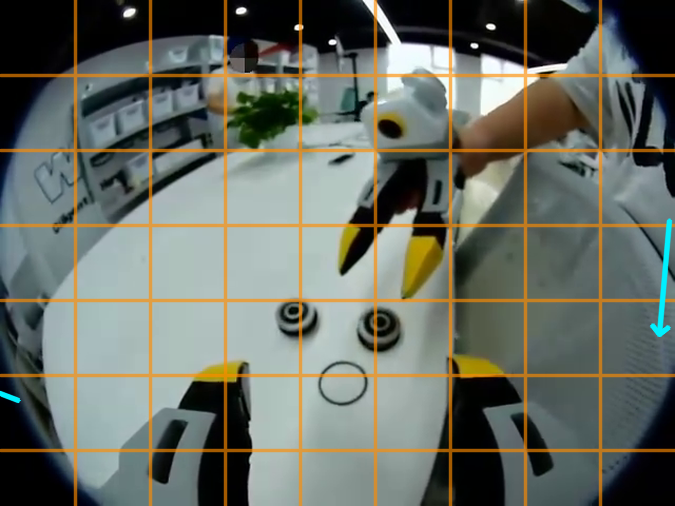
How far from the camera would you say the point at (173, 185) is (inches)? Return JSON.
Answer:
{"result_in": 32}
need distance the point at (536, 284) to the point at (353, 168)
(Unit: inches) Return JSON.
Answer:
{"result_in": 22}
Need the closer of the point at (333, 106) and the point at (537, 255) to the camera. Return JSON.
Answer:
{"result": "point at (537, 255)"}
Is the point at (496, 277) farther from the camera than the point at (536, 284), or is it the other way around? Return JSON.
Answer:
{"result": "point at (496, 277)"}
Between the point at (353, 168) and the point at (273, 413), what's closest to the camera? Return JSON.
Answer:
{"result": "point at (273, 413)"}
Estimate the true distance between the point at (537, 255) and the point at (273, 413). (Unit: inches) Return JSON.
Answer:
{"result_in": 13}
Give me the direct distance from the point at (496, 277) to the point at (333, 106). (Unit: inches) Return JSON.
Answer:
{"result_in": 204}
